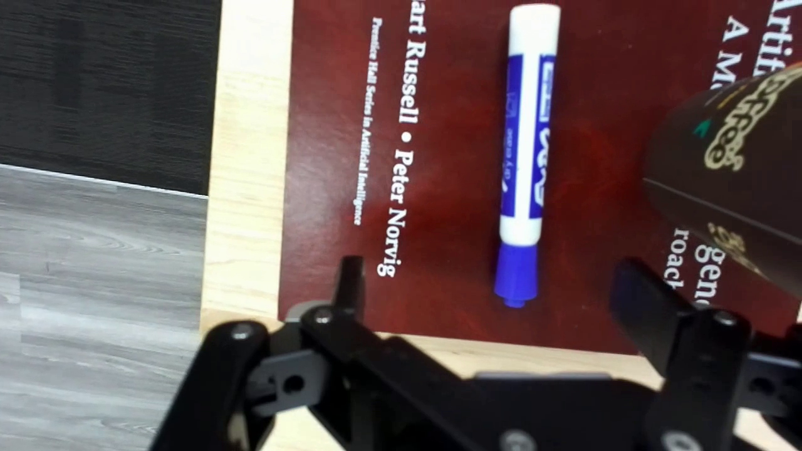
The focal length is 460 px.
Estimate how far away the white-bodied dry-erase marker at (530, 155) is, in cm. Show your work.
Real size ~ 1.7 cm
Endpoints: (504, 153), (547, 157)
Size in the image = sqrt((547 - 504)**2 + (157 - 153)**2) = 43 px
Distance from the camera = focal length * real size / size in the image = 460 * 1.7 / 43 = 18.2 cm
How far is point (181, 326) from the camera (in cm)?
120.7
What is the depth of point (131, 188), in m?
1.13
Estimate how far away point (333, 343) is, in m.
0.10
